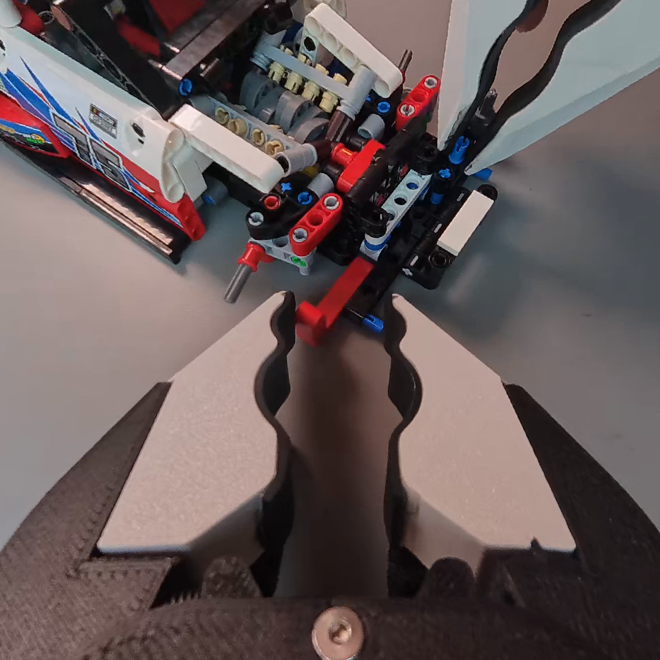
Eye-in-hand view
Prompt: At what distance from the camera does the car at <78, 81> appear, in mm? A rough figure will do.
Response: 139 mm.

Prompt: Which object, pixel <345, 321> or pixel <269, 406>, has more distance to the camera?
Response: Pixel <345, 321>.

Prompt: What's the depth of pixel <148, 412> in this frame, in mm? A rough figure will do.
Response: 87 mm.

Prompt: Is pixel <298, 396> more than 60 mm from where the picture was taken?
Response: Yes.

